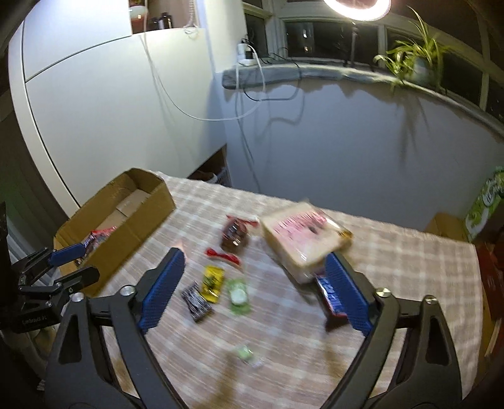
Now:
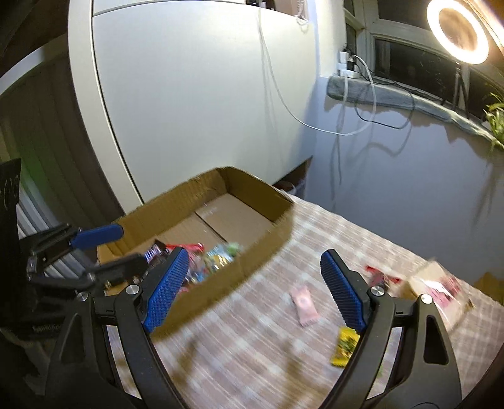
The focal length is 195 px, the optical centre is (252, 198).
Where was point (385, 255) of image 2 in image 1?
[254, 206]
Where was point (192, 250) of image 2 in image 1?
[108, 232]
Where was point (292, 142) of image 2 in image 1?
[198, 137]
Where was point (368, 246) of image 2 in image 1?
[238, 202]
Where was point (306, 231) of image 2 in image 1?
[187, 201]
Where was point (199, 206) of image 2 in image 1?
[117, 202]
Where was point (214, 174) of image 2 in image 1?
[123, 176]
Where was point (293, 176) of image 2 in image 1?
[212, 165]
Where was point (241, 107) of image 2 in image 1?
[140, 120]
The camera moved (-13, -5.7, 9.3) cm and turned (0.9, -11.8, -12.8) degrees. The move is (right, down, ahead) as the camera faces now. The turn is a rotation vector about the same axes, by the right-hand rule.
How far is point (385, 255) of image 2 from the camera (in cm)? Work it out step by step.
Same point in image 1: (254, 206)
Lens distortion: too large to triangulate
Estimated depth ≈ 23.2 cm
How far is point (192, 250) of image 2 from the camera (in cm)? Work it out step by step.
Same point in image 1: (108, 232)
Lens distortion: too large to triangulate
Estimated depth ≈ 25.7 cm
